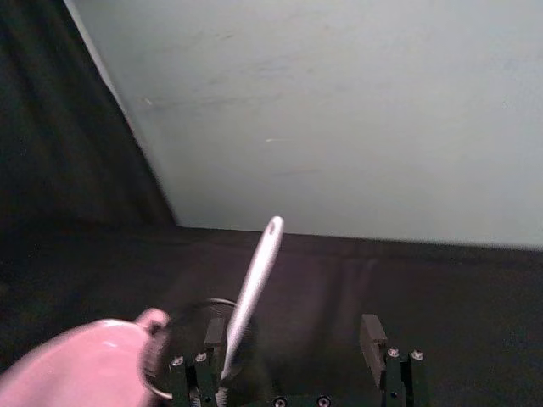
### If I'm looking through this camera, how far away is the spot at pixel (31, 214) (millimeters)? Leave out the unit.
852

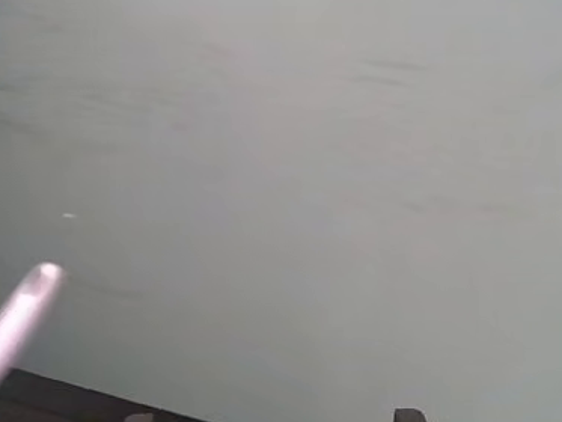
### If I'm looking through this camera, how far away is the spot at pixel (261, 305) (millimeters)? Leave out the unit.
741

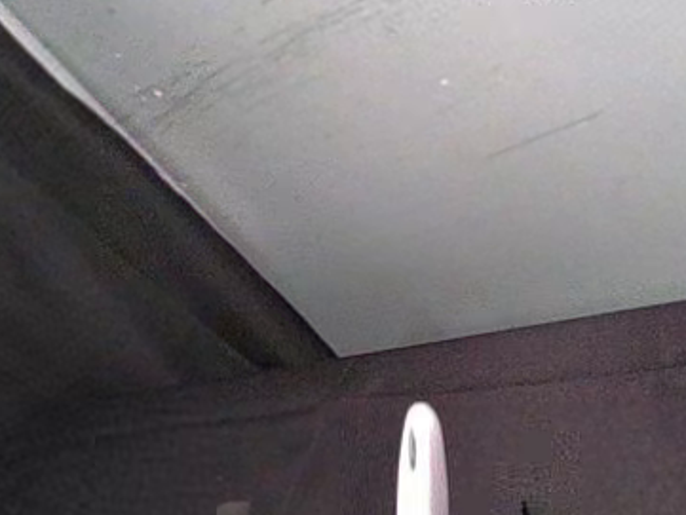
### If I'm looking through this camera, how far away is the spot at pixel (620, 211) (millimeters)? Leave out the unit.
725

